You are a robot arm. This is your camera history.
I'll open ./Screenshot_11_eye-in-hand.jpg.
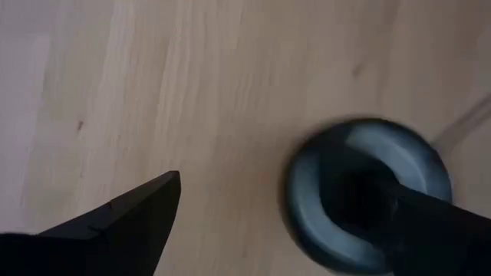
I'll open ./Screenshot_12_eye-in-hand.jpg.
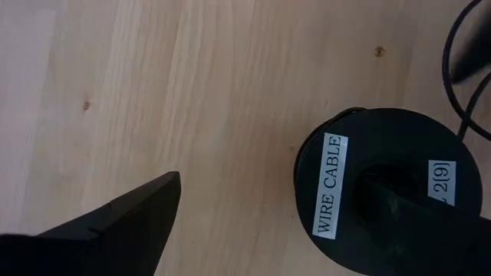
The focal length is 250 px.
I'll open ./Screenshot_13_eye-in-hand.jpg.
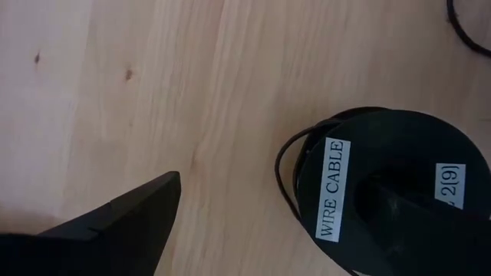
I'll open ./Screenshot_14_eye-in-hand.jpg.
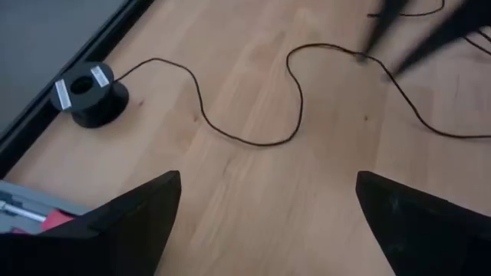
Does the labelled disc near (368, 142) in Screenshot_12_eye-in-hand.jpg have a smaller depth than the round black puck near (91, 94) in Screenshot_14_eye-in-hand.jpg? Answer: yes
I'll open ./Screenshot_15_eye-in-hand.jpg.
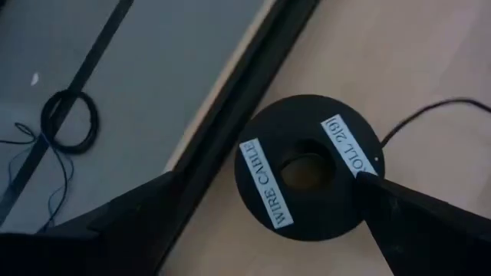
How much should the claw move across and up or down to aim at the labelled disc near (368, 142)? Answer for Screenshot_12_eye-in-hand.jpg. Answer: right by 3.9 centimetres, then up by 2.1 centimetres
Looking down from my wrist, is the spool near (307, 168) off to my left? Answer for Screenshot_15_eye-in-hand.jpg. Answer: no
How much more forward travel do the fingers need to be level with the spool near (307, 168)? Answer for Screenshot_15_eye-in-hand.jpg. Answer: 1.5 centimetres
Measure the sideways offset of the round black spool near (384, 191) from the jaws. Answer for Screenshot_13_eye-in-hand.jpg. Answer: right by 3.8 centimetres
